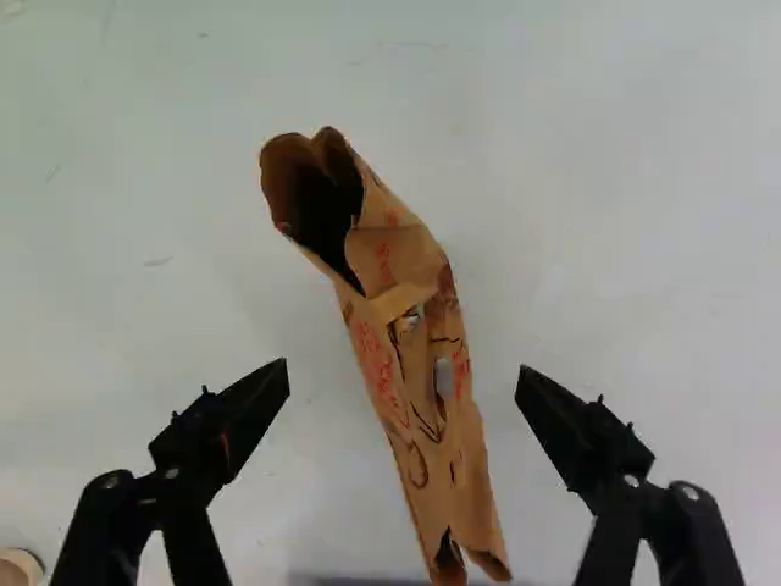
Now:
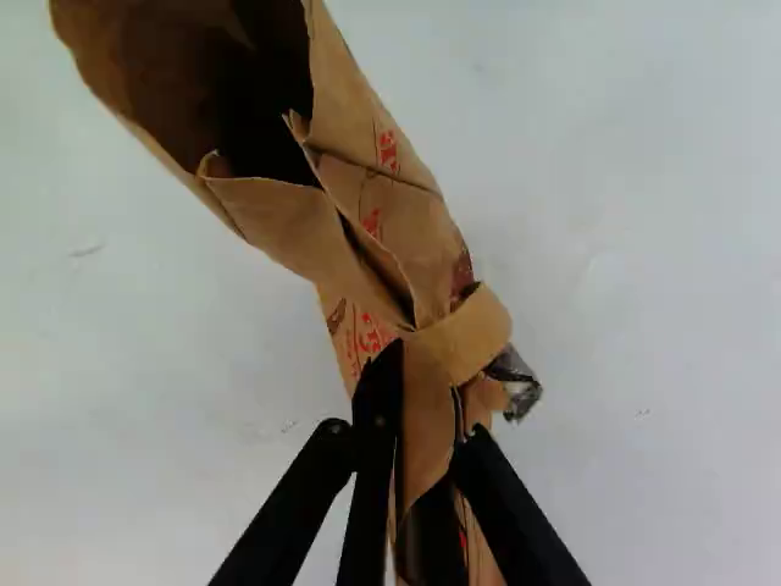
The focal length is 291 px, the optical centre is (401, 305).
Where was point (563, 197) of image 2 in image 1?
[521, 222]
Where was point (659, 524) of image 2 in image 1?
hidden
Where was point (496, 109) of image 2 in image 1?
[470, 159]
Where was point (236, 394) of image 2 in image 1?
hidden
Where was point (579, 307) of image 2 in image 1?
[535, 305]
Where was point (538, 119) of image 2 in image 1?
[501, 166]
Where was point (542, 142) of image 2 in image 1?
[504, 182]
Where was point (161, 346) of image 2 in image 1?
[215, 335]
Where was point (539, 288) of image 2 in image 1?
[505, 291]
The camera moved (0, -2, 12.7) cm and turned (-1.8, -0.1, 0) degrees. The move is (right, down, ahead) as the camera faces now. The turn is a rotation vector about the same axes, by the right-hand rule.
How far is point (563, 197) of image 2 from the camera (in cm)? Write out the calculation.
Same point in image 1: (521, 222)
Lens distortion: small
With the camera's turn undone = (521, 222) rotated by (1.8, 0.1, 0) degrees = (523, 212)
Disparity in x = 523 - 563 = -40 px
Pixels from centre = 523 - 401 = 122 px
Depth = (focal length * move right - pixels from centre * move ahead) / disparity = (291 * 0 - 122 * 12.7) / (-40) = (0 - 1549.4) / (-40) = -1549.4 / (-40) = 38.7 cm
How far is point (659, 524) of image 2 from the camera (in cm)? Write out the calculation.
Same point in image 1: hidden, so can't triangulate
Depth ~ 44.2 cm
